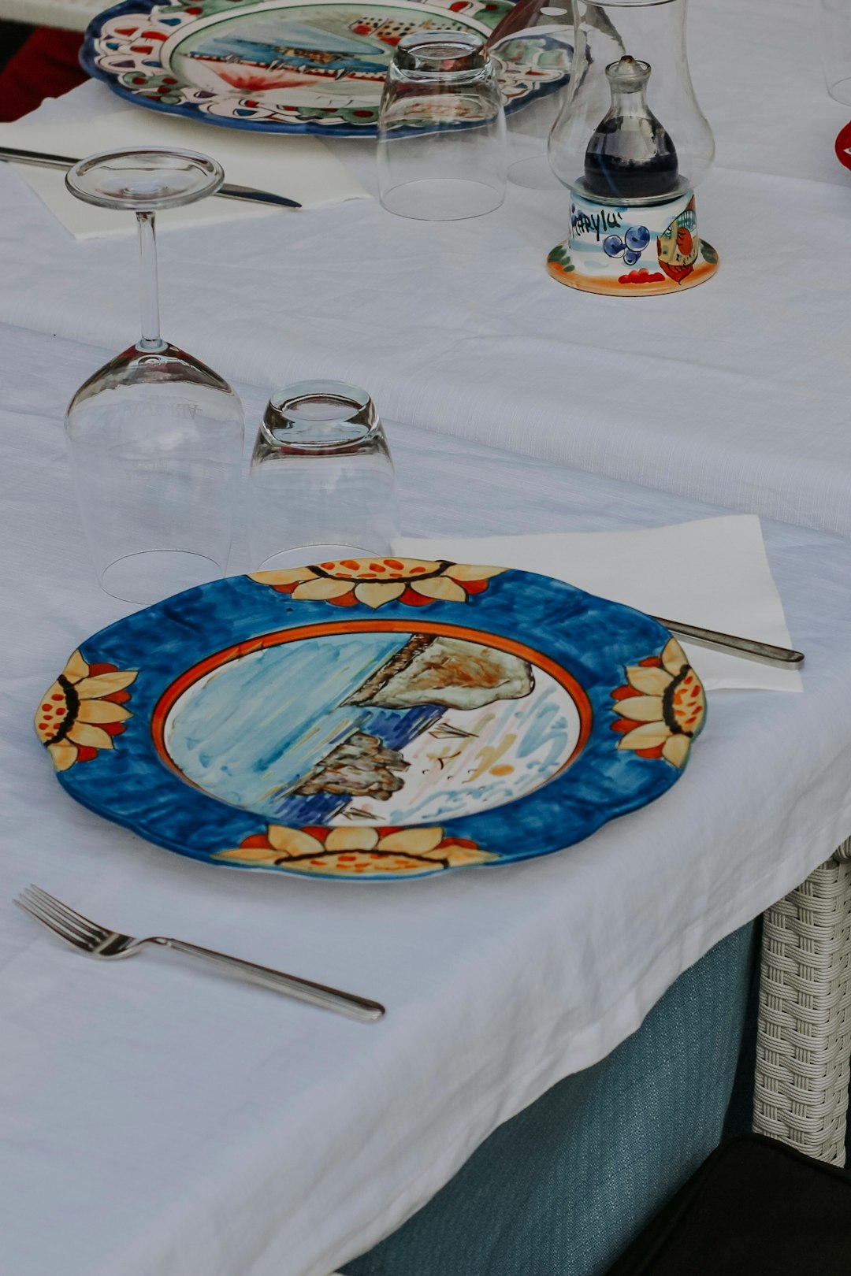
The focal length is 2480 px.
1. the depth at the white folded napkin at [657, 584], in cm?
I'd say 123.5 cm.
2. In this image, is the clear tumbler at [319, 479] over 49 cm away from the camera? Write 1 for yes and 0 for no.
1
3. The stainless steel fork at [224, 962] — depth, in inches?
Looks like 38.8 in.
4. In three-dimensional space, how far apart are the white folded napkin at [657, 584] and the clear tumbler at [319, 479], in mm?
It's about 176 mm.
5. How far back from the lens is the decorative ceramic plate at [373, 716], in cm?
Approximately 112.4 cm.
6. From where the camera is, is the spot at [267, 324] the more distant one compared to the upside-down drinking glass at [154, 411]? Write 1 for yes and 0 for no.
1
